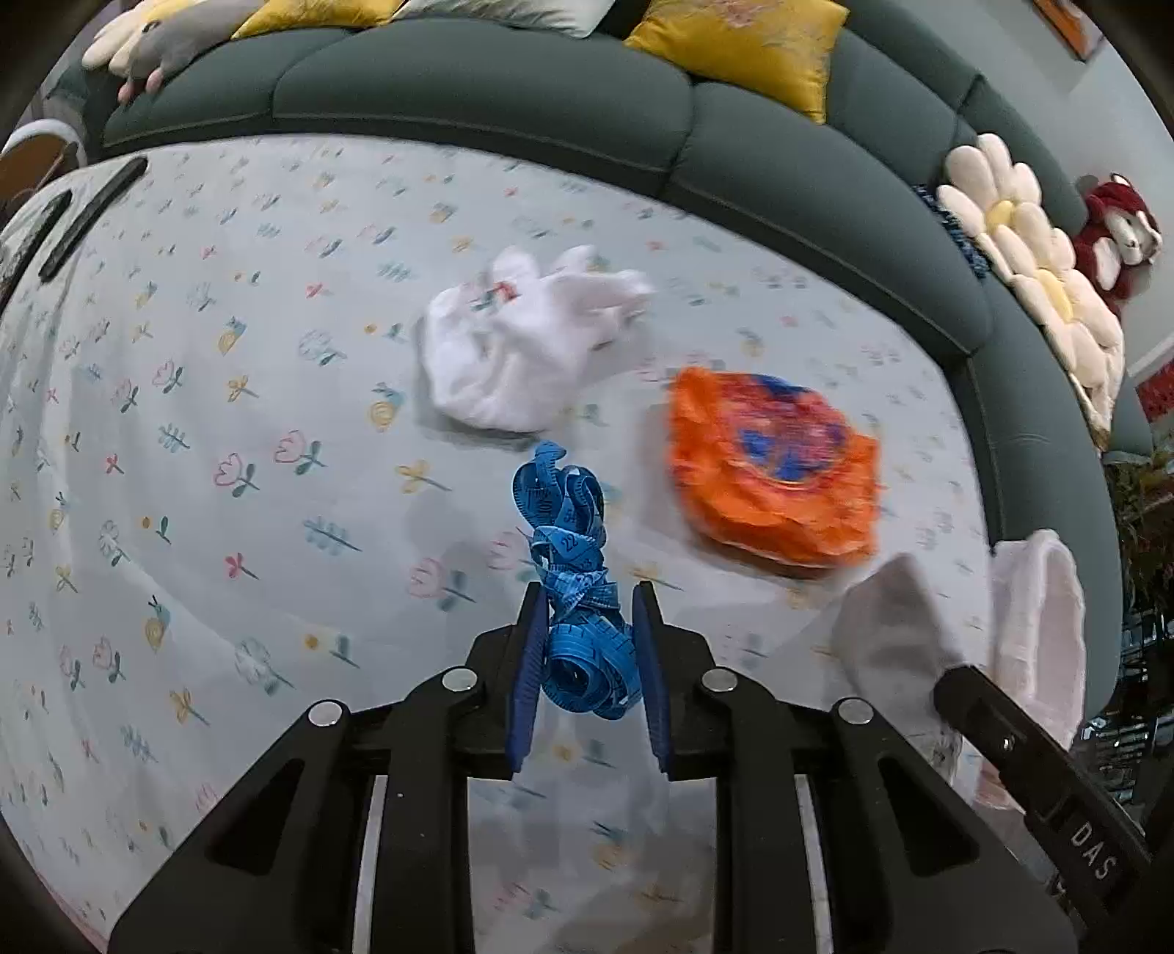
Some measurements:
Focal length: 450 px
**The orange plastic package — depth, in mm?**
196 mm from the camera.

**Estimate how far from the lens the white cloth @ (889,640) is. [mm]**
Its depth is about 136 mm.

